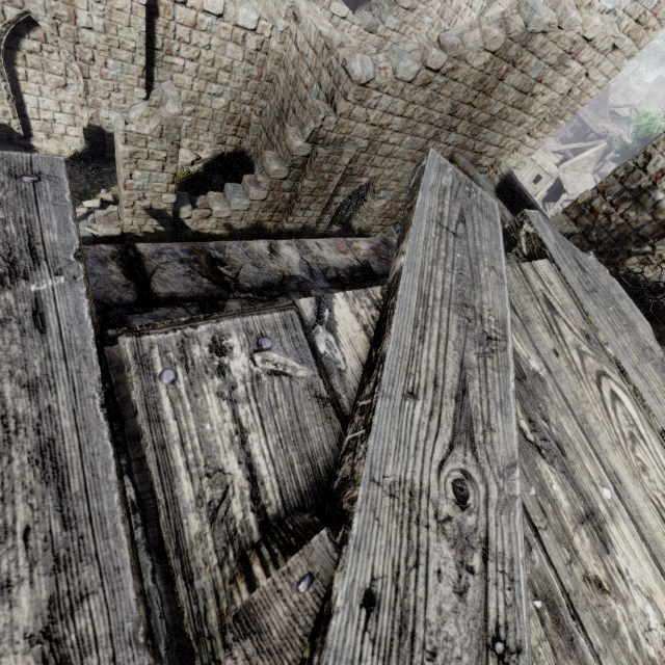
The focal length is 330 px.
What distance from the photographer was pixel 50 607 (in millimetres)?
633

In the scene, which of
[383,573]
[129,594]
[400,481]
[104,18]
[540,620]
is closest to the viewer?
[129,594]

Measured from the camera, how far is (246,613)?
69 cm

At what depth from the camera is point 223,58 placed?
11.8m

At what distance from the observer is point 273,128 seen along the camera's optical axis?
1329 cm

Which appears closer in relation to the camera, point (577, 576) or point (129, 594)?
point (129, 594)

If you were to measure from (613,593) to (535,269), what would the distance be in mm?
1547

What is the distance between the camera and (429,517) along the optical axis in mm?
902

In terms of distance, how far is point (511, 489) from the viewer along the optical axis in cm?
106

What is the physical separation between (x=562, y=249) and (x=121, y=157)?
9.82 m

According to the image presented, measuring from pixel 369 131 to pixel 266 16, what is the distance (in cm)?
576

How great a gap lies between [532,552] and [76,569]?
1.37m

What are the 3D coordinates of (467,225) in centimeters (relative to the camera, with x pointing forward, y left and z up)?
(173, -70, 55)

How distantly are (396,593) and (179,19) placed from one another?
49.6ft

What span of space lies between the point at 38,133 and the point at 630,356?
1742 centimetres

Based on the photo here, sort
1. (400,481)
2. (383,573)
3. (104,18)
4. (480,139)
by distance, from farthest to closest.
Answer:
1. (480,139)
2. (104,18)
3. (400,481)
4. (383,573)

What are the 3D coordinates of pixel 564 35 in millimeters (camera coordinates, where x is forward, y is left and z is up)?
(10469, -7312, 9340)

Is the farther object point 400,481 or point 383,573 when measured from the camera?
point 400,481

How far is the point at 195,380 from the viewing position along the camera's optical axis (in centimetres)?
95

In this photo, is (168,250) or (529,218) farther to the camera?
(529,218)

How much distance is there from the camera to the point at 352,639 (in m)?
0.71

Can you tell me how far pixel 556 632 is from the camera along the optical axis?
1104mm

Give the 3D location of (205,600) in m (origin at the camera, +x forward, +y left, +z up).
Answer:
(0.77, 0.30, -0.62)
